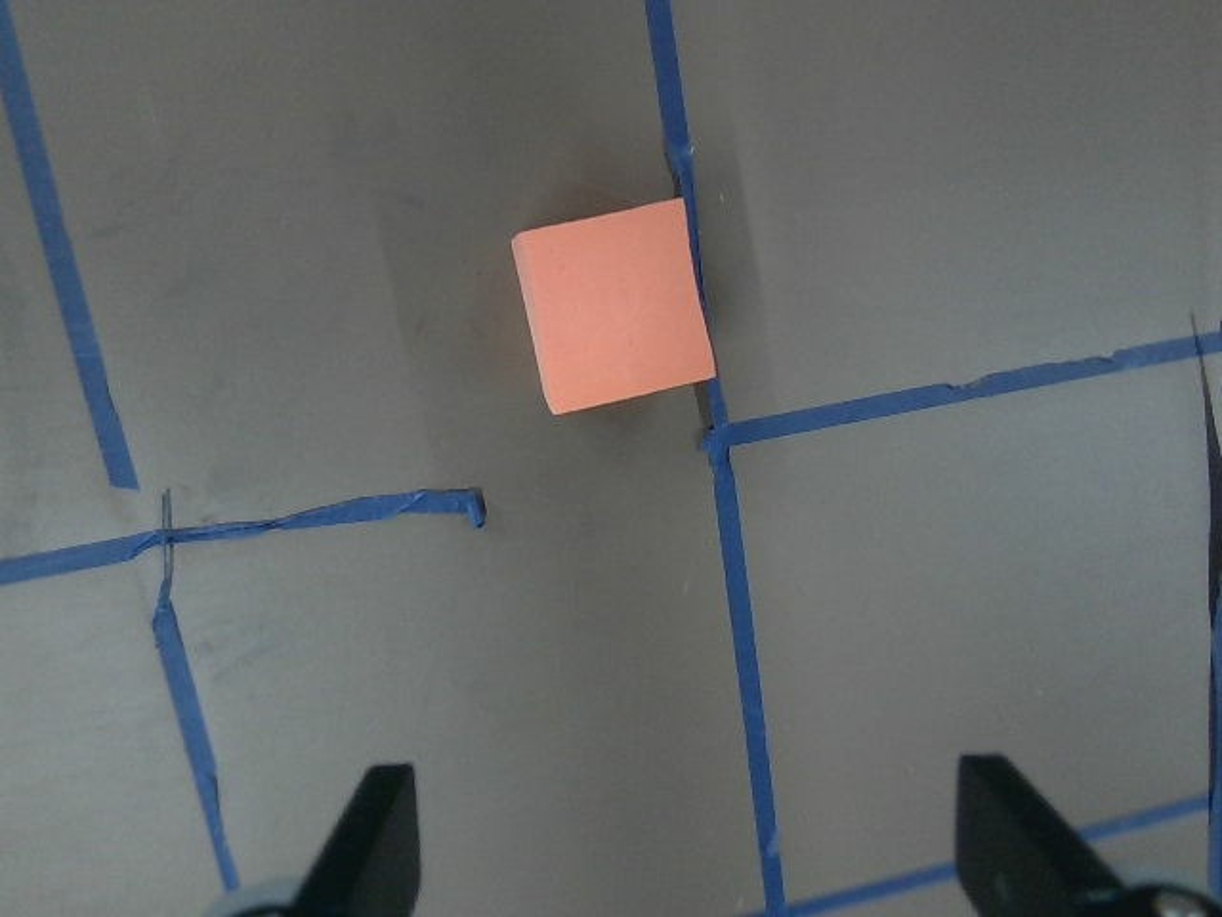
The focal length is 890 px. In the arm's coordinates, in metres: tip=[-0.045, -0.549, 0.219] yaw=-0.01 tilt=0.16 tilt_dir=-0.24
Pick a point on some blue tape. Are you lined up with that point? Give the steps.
Blue tape: pixel (14, 85)
Spot straight below the gripper: (568, 527)
Offset right in the picture: about -0.194 m
Offset up in the picture: about 0.173 m
Picture right, in the arm's axes = (cos(yaw), sin(yaw)) = (cos(-0.01), sin(-0.01)) = (1.000, -0.010)
Picture up, in the arm's axes = (-sin(yaw), cos(yaw)) = (0.010, 1.000)
Move = offset right * picture right + offset up * picture up = -0.194 * (1.000, -0.010) + 0.173 * (0.010, 1.000) = (-0.192, 0.175) m
New position = tip + move = (-0.045, -0.549) + (-0.192, 0.175) = (-0.237, -0.374) m
Distance to move = sqrt((-0.192)^2 + 0.175^2) = 0.260 m
Lined up (within 0.02 m)? 0.260 >= 0.02, so no
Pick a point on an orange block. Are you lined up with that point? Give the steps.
Orange block: pixel (608, 281)
Spot straight below the gripper: (568, 527)
Offset right in the picture: about 0.010 m
Offset up in the picture: about 0.098 m
Picture right, in the arm's axes = (cos(yaw), sin(yaw)) = (cos(-0.01), sin(-0.01)) = (1.000, -0.010)
Picture up, in the arm's axes = (-sin(yaw), cos(yaw)) = (0.010, 1.000)
Move = offset right * picture right + offset up * picture up = 0.010 * (1.000, -0.010) + 0.098 * (0.010, 1.000) = (0.011, 0.098) m
New position = tip + move = (-0.045, -0.549) + (0.011, 0.098) = (-0.034, -0.451) m
Distance to move = sqrt(0.011^2 + 0.098^2) = 0.099 m
Lined up (within 0.02 m)? 0.099 >= 0.02, so no
